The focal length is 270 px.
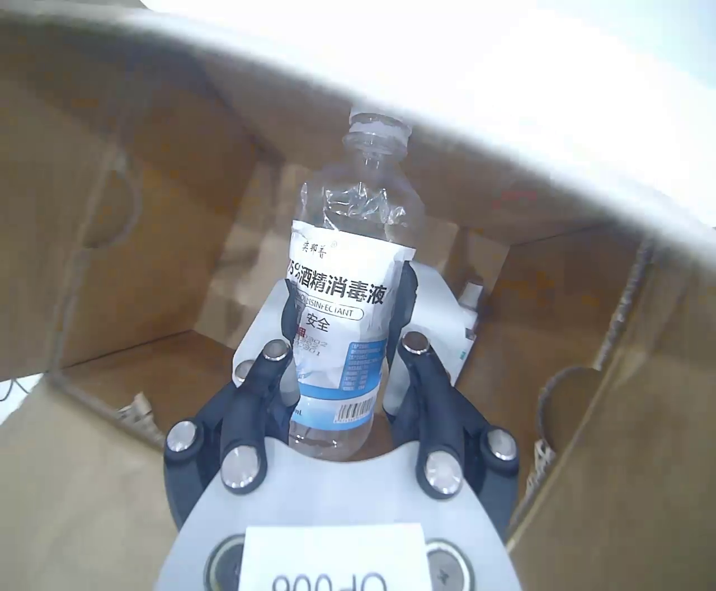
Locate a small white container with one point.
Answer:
(468, 331)

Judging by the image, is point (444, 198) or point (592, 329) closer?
point (592, 329)

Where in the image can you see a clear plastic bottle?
(349, 247)

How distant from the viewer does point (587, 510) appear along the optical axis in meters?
0.108

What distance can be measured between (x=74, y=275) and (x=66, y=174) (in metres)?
0.061

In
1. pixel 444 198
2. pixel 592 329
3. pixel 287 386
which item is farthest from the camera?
pixel 444 198

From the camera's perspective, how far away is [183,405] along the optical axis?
0.618 ft

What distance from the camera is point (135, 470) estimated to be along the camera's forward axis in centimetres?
14.4

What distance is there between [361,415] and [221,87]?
23.8 cm

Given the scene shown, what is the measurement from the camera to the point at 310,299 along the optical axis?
4.53 inches

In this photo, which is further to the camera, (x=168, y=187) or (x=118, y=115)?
(x=168, y=187)

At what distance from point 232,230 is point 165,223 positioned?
9.2 centimetres

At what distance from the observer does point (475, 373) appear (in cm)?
23.7

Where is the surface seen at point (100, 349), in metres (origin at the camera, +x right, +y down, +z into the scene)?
(-0.180, 0.043, 0.192)

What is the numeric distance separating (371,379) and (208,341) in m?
0.233

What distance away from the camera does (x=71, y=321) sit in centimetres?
16.5

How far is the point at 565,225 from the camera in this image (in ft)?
0.579

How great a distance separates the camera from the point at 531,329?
0.192 m

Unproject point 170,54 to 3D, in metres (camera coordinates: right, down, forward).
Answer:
(-0.105, -0.145, 0.151)
